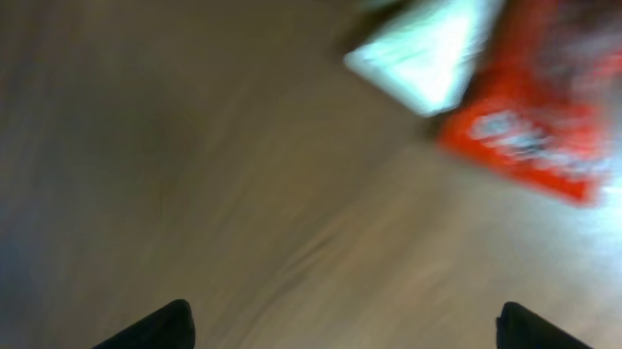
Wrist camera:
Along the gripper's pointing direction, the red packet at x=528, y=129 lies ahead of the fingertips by 181 mm.
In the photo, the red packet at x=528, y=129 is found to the right of the gripper.
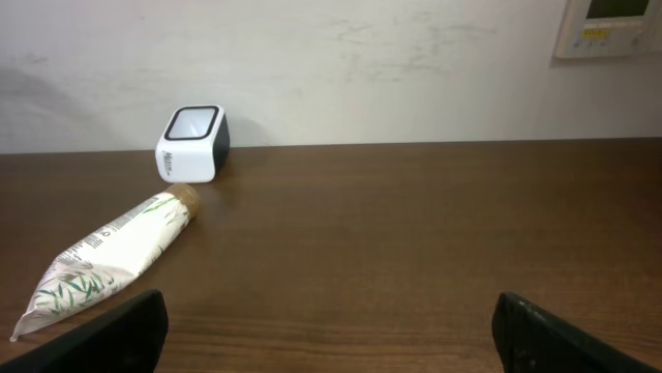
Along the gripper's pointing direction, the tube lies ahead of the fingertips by 189 mm.
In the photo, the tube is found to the left of the gripper.
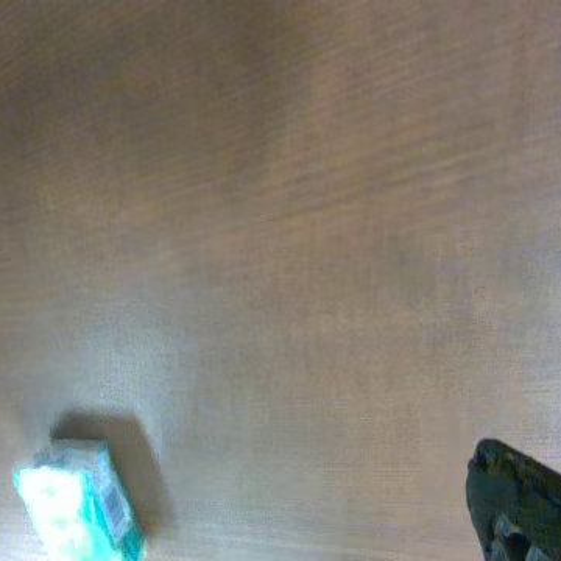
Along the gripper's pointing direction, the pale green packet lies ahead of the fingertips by 122 mm.
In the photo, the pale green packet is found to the left of the gripper.
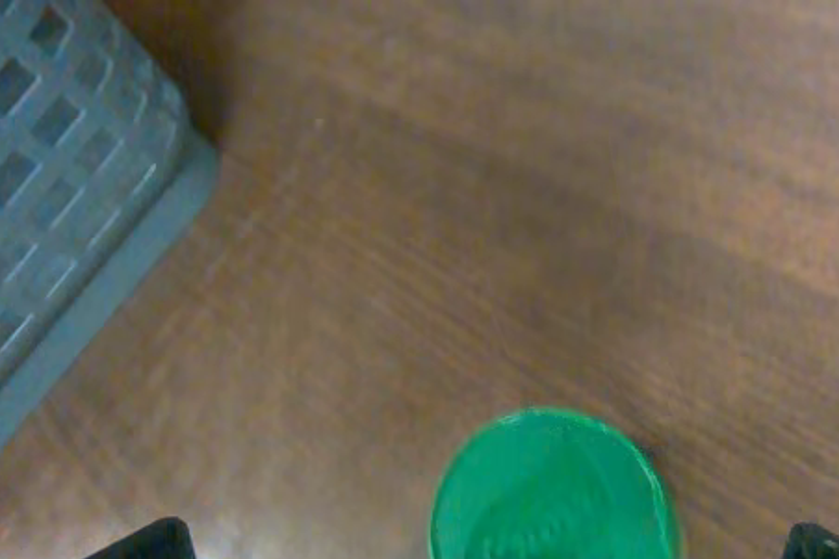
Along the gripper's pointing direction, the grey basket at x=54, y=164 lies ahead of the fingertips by 229 mm.
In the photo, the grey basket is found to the left of the gripper.
